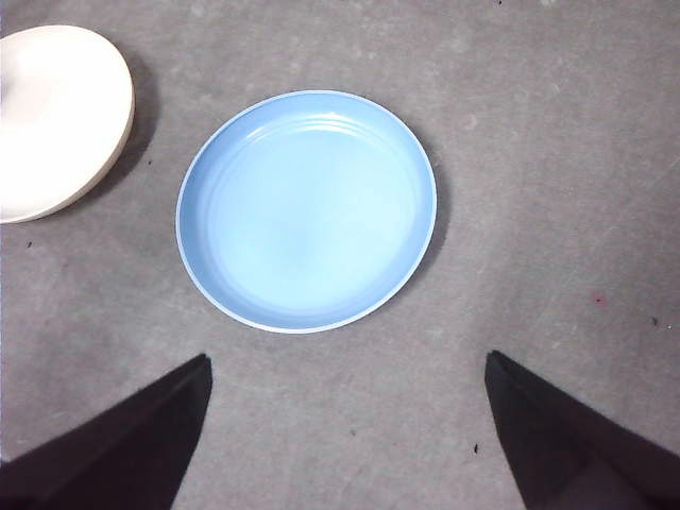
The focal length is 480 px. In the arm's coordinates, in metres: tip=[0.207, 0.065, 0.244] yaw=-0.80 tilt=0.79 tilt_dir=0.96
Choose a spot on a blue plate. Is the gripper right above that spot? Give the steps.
Blue plate: at (308, 202)
Spot straight below the gripper: (406, 426)
Offset right in the image ~ -0.071 m
Offset up in the image ~ 0.168 m
Image right, in the arm's axes = (cos(yaw), sin(yaw)) = (cos(-0.80), sin(-0.80)) = (0.697, -0.717)
Image up, in the arm's axes = (-sin(yaw), cos(yaw)) = (0.717, 0.697)
Move = offset right * image right + offset up * image up = -0.071 * (0.697, -0.717) + 0.168 * (0.717, 0.697) = (0.071, 0.168) m
Target = tip + move = (0.207, 0.065) + (0.071, 0.168) = (0.278, 0.233) m
Length of the move = sqrt(0.071**2 + 0.168**2) = 0.182 m
Lined up (within 0.02 m)? 0.182 >= 0.02, so no
